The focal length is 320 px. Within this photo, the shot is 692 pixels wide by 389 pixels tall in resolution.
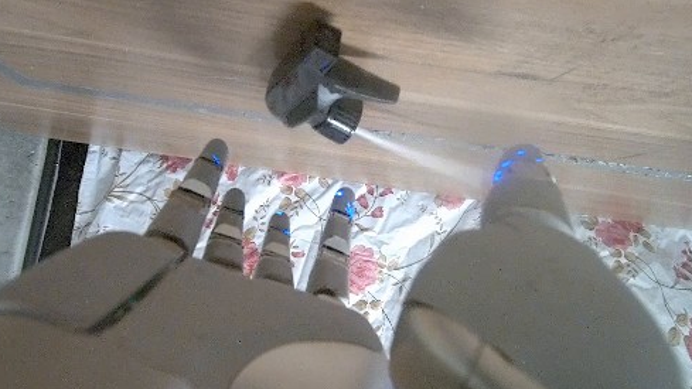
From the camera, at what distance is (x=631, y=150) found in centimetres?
28.0

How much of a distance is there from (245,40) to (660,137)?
29.3cm

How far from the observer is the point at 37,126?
416mm

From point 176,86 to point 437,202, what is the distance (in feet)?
1.497

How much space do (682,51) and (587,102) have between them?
0.052 metres

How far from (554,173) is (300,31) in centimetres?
32.4

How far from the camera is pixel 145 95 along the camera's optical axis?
263mm

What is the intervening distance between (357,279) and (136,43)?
446mm

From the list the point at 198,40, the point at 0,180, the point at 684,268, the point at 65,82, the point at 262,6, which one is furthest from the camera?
the point at 684,268

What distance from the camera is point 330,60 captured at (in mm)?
137

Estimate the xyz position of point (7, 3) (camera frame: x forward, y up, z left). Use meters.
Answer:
(0.156, 0.095, 0.182)

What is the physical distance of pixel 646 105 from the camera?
207 millimetres

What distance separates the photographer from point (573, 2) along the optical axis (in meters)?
0.134

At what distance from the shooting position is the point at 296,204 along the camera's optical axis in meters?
0.544

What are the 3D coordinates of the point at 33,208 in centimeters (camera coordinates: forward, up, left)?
(51.2, -2.3, 56.0)

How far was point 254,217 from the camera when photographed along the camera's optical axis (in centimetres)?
53.2

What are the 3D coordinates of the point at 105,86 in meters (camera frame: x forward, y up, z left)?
(0.255, 0.085, 0.207)

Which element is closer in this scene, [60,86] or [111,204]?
[60,86]

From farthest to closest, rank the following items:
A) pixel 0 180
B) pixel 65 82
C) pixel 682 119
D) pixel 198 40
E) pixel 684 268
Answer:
pixel 684 268, pixel 0 180, pixel 65 82, pixel 682 119, pixel 198 40

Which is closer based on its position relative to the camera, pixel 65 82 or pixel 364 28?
pixel 364 28

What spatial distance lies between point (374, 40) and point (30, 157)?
663 mm

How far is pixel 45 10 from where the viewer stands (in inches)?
6.31
